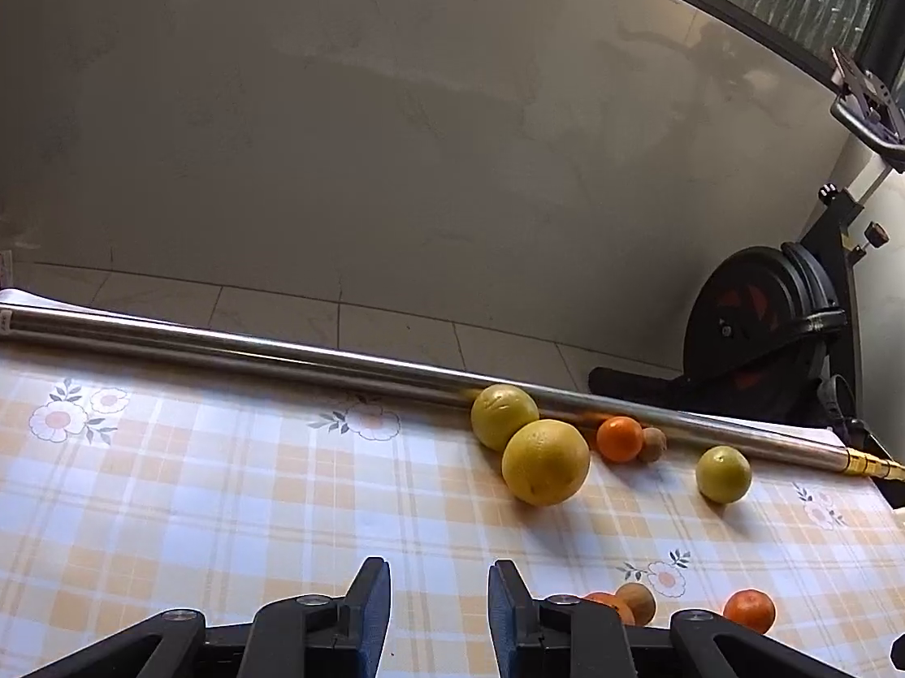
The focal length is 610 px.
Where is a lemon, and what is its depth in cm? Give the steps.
Position in the image: (548, 457)
Opposite edges: (514, 494), (577, 431)
Apparent span = sqrt((577 - 514)^2 + (494 - 431)^2) = 89 px
Actual span ≈ 5.8 cm
Depth = focal length * actual span / apparent span = 610 * 5.8 / 89 = 39.8 cm
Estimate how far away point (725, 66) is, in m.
1.154
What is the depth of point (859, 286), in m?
1.232
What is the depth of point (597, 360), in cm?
164.4
